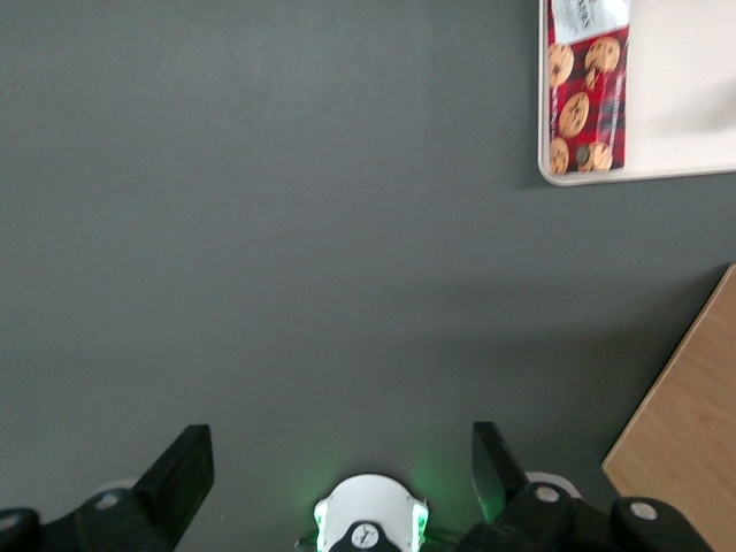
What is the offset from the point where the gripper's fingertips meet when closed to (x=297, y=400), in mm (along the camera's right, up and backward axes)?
(-102, -132, -527)

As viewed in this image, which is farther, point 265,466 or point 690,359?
point 265,466

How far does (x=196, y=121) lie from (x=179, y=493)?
56.2cm

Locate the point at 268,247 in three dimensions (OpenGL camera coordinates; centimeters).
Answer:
(-14.4, 4.8, -62.6)

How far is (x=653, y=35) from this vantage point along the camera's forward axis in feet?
1.740

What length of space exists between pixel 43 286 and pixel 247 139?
1.273 ft

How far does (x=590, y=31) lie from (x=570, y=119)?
0.090 meters

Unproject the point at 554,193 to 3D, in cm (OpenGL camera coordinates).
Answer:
(24.2, 11.6, -58.6)

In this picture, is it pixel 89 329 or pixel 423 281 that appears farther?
pixel 89 329

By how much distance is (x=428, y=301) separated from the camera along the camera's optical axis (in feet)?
2.081

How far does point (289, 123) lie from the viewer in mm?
578

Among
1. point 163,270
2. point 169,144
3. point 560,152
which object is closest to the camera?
point 560,152

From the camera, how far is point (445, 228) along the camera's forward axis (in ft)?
1.984

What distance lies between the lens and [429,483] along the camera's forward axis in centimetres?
72.0

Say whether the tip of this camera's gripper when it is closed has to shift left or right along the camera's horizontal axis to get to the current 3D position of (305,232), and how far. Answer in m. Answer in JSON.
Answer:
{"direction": "left", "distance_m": 0.079}

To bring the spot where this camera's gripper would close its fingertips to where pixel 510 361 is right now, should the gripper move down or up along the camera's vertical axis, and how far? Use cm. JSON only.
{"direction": "down", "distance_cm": 6.4}

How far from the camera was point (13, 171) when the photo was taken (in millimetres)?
615

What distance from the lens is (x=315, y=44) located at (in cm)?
55.1

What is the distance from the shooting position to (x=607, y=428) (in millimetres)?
675

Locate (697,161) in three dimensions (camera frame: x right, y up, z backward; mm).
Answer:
(415, 153, -563)

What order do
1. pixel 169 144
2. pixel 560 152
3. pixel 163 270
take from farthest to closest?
pixel 163 270, pixel 169 144, pixel 560 152

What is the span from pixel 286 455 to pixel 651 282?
603 millimetres

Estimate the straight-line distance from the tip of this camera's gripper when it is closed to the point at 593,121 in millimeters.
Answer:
488

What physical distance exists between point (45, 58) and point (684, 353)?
93.4 centimetres

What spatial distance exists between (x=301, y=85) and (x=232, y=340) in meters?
0.373

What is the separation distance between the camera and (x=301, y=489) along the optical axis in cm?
73.7
